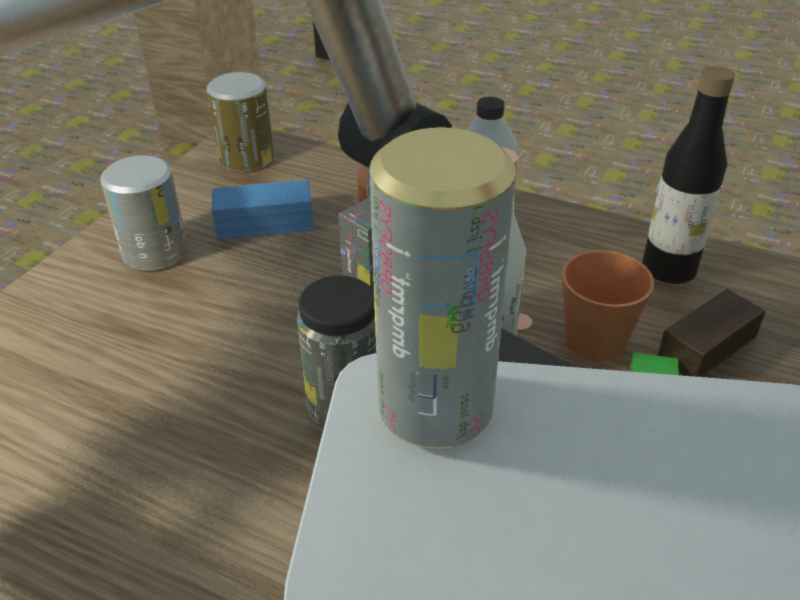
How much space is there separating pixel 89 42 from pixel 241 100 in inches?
123.22

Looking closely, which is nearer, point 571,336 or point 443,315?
point 443,315

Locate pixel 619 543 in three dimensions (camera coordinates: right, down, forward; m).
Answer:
(0.087, 0.097, 0.330)

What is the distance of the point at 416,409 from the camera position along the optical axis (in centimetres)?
34.9

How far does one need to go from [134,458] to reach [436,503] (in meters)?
0.457

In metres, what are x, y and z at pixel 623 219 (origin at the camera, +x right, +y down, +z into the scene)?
(0.270, -0.097, 1.001)

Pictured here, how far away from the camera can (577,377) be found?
1.315 ft

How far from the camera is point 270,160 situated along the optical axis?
3.613 ft

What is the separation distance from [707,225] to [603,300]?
0.461 feet

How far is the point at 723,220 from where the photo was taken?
2.635 meters

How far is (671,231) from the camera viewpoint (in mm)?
867

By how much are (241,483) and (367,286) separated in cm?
19.9

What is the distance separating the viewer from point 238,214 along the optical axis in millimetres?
957

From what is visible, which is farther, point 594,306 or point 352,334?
point 594,306

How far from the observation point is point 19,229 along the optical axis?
262.9 cm

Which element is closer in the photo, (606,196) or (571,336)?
(571,336)

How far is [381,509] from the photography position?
343mm
